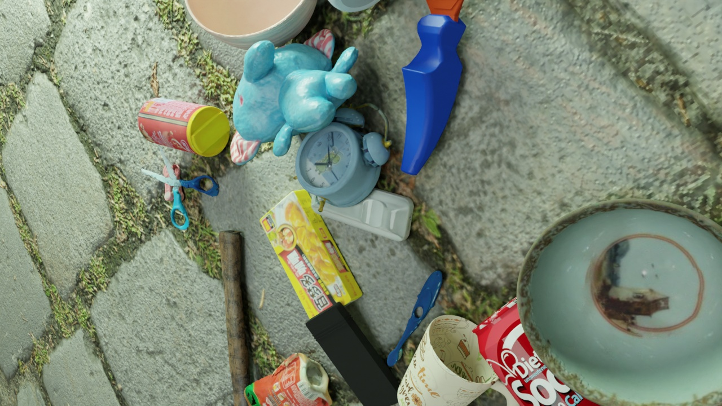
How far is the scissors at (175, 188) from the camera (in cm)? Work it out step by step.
Edges: (158, 146), (215, 196)
Real size parallel to the image plane ≈ 11.0 cm
Size in pixels = √((215 - 158)² + (196 - 146)²) = 76 px
Focal length ≈ 520 px
Depth = focal length × real size / size in pixels = 520 × 11.0 / 76 = 75.3 cm
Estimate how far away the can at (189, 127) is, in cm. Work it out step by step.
Edges: (137, 118), (230, 134)
Real size parallel to the image plane ≈ 12.9 cm
Size in pixels = √((230 - 137)² + (134 - 118)²) = 94 px
Depth = focal length × real size / size in pixels = 520 × 12.9 / 94 = 71.4 cm
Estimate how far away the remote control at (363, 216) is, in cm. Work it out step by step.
Edges: (310, 194), (410, 227)
Real size parallel to the image plane ≈ 12.0 cm
Size in pixels = √((410 - 310)² + (227 - 194)²) = 105 px
Depth = focal length × real size / size in pixels = 520 × 12.0 / 105 = 59.4 cm
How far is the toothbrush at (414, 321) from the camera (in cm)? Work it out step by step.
Edges: (440, 270), (392, 366)
Real size parallel to the image plane ≈ 11.8 cm
Size in pixels = √((440 - 392)² + (366 - 270)²) = 107 px
Depth = focal length × real size / size in pixels = 520 × 11.8 / 107 = 57.3 cm
